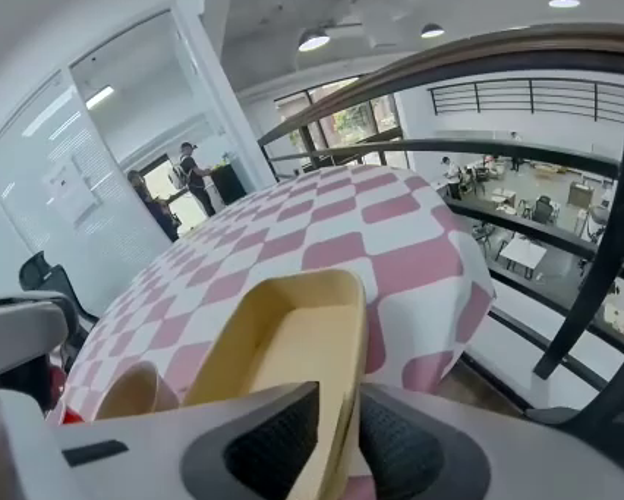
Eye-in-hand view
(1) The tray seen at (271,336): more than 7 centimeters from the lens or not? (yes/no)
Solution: yes
